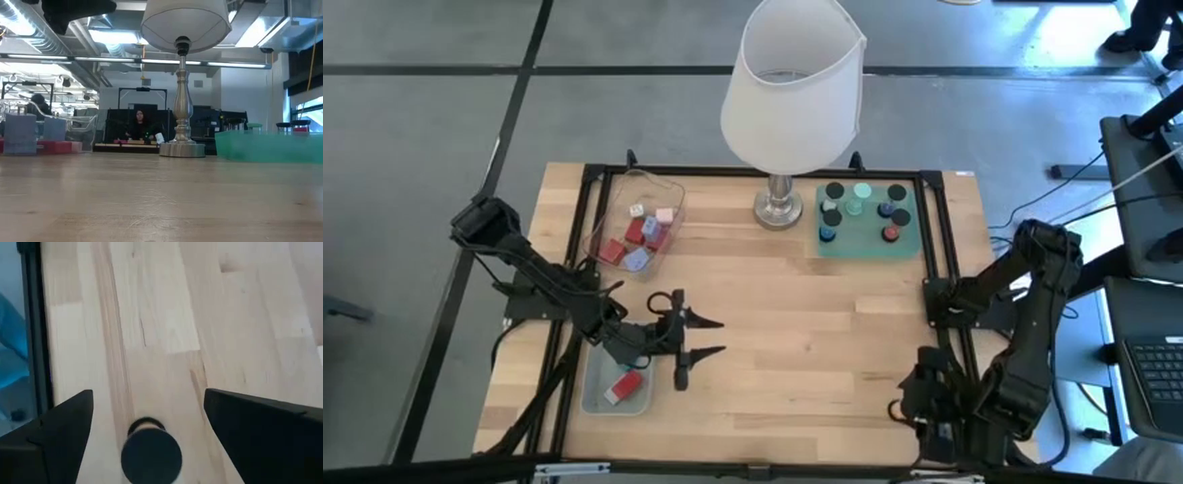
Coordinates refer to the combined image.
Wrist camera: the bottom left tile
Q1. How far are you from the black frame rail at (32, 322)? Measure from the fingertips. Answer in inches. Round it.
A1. Around 9 inches to the black frame rail at (32, 322).

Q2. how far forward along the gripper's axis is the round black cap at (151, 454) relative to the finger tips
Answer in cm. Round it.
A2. Roughly 3 centimeters.

